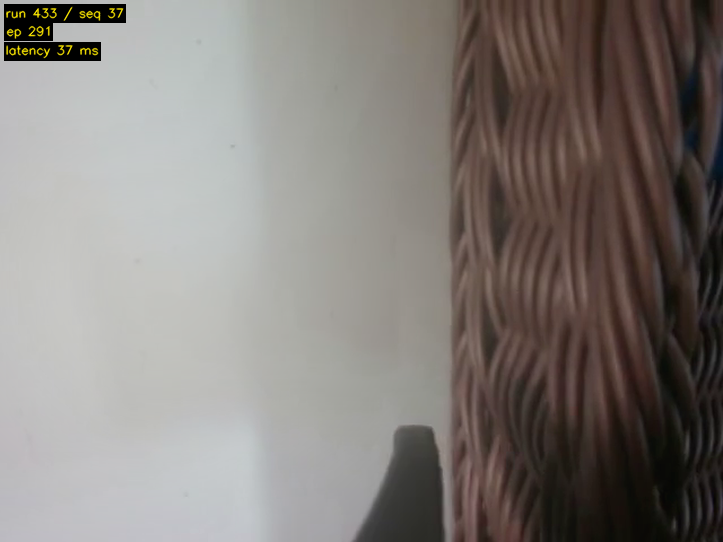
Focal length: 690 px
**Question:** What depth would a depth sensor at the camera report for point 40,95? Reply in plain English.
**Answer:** It's roughly 11.9cm from the lens.

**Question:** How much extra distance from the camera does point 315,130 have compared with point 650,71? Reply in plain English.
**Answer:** 5.3cm behind.

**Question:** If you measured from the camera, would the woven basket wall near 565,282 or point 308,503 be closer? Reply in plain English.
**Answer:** Closer: the woven basket wall near 565,282

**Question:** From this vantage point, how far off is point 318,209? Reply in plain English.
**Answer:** About 14.7cm.

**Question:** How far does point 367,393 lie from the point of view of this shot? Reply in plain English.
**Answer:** 16.0cm or so.

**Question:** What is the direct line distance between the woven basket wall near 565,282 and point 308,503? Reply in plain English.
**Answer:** Roughly 8.5cm.

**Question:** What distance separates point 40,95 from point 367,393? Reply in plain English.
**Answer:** 9.0cm

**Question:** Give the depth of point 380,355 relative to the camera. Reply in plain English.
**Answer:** Point 380,355 sits about 16.0cm away.

